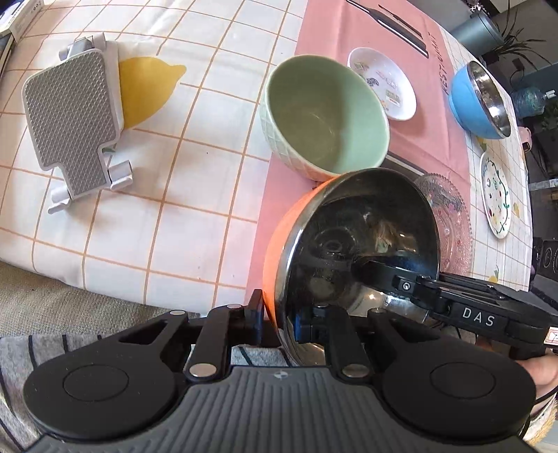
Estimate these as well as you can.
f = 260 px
Euclidean distance the pink mat located at column 279, row 181 to the small white dish located at column 382, row 81: 185 mm.
the small white dish located at column 382, row 81-the grey stand located at column 70, row 118 closer to camera: The grey stand.
depth to the white painted plate located at column 495, row 194: 331 mm.
3D distance between the grey stand located at column 70, row 118 and the checked cloth located at column 195, row 167: 100 mm.
